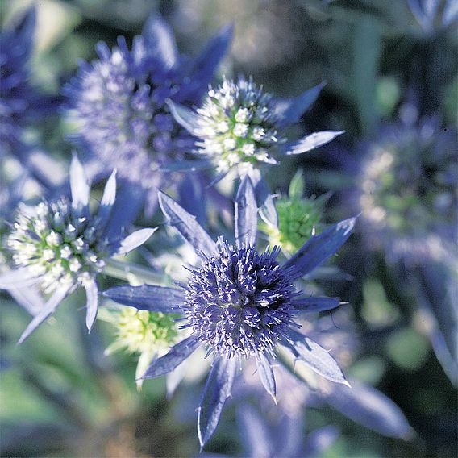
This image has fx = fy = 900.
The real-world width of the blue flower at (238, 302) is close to 34mm.
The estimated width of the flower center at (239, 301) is 14mm.
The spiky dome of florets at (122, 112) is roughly 16mm across.
